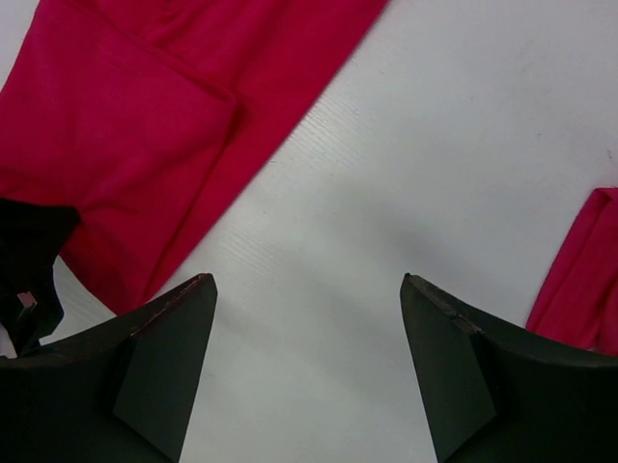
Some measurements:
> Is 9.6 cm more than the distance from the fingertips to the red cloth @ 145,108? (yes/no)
no
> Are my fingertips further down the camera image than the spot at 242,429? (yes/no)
no
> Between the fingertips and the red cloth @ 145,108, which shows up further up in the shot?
the red cloth @ 145,108
